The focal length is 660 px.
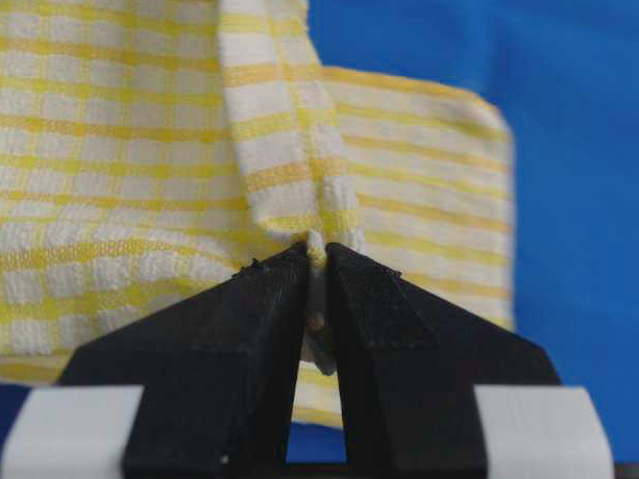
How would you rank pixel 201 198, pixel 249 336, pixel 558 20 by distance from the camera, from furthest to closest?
1. pixel 558 20
2. pixel 201 198
3. pixel 249 336

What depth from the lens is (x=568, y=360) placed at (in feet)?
0.796

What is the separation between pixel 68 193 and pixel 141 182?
0.024 m

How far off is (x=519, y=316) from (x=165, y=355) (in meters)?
0.184

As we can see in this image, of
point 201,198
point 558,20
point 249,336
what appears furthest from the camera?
point 558,20

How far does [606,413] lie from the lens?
0.786ft

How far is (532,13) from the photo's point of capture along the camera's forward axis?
294 mm

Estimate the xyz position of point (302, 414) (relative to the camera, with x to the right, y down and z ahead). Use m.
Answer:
(-0.005, 0.057, 0.216)

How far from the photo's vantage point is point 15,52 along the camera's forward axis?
0.232m

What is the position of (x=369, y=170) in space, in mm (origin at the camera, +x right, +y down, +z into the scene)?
(19, -26, 249)

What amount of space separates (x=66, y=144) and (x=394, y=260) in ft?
0.401

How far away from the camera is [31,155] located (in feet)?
0.732

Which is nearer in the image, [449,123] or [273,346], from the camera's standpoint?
[273,346]

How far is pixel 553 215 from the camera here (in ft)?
0.857

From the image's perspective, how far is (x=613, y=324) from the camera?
0.251 meters

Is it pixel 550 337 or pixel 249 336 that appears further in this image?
pixel 550 337

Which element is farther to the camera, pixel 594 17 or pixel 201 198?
pixel 594 17

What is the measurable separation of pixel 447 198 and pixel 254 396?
17.8cm

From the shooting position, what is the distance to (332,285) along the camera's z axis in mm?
137

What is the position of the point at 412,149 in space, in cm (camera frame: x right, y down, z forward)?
(3.6, -3.5, 25.5)

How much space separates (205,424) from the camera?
0.070 metres
